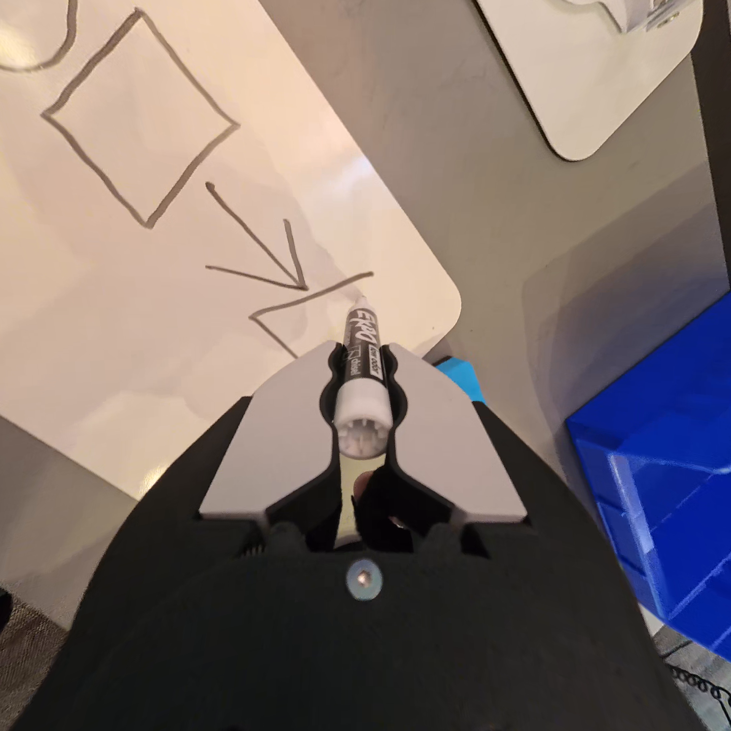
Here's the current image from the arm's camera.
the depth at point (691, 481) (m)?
0.329 m
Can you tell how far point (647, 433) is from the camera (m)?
0.206 m
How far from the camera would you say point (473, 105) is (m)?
0.193 m
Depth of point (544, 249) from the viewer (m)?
0.227 m
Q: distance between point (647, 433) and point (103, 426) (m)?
0.331 m
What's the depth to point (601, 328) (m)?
0.257 m
